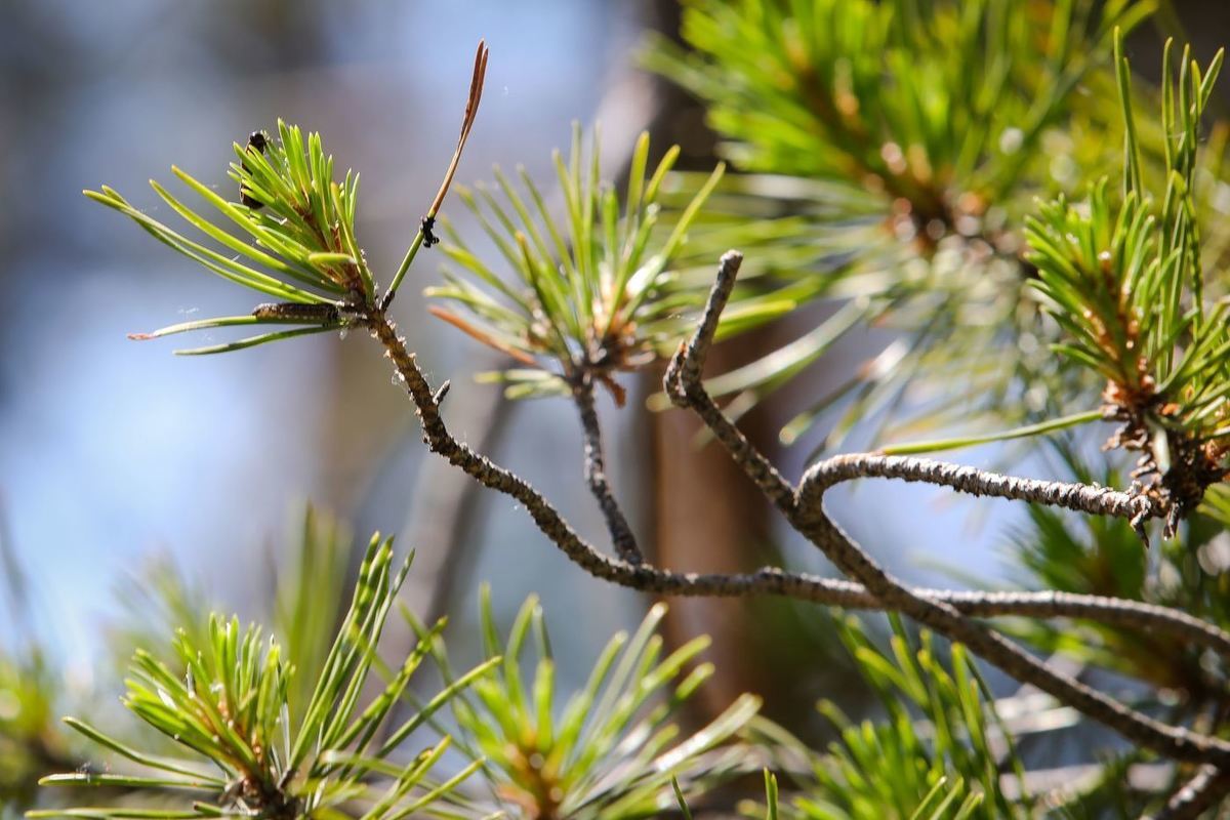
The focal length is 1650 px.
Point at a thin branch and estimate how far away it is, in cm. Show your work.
Position in the image: (976, 485)
Endpoints: (808, 469), (1157, 504)
Span in the image = √((1157 - 808)² + (504 - 469)²) = 351 px
Real span ≈ 6.7 cm
Distance from the camera = focal length × real span / span in the image = 1650 × 6.7 / 351 = 31.5 cm
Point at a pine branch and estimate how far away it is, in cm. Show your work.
Position in the image: (599, 473)
Endpoints: (577, 379), (626, 561)
Span in the image = √((626 - 577)² + (561 - 379)²) = 188 px
Real span ≈ 4.3 cm
Distance from the camera = focal length × real span / span in the image = 1650 × 4.3 / 188 = 37.7 cm
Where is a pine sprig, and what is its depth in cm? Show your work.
Position in the image: (287, 234)
Endpoints: (131, 337), (456, 167)
Span in the image = √((456 - 131)² + (337 - 167)²) = 367 px
Real span ≈ 7.3 cm
Distance from the camera = focal length × real span / span in the image = 1650 × 7.3 / 367 = 32.8 cm
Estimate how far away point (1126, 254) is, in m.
0.34
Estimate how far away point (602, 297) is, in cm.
42.2
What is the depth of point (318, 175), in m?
0.32
